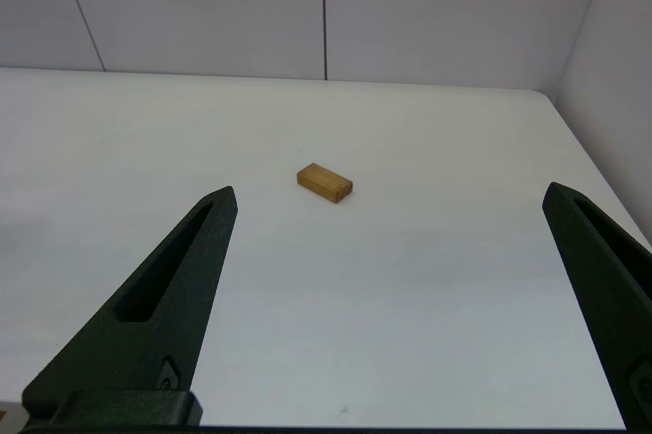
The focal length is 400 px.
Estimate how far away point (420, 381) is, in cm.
28.8
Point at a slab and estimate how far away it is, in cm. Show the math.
Location: (325, 183)
Endpoints: (300, 170), (348, 194)
Size in pixels = √((348 − 300)² + (194 − 170)²) = 54 px
Physical size ≈ 6.0 cm
Distance from the camera = focal length × physical size / size in pixels = 400 × 6.0 / 54 = 44.4 cm
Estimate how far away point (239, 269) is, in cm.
36.6
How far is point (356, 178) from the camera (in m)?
0.474
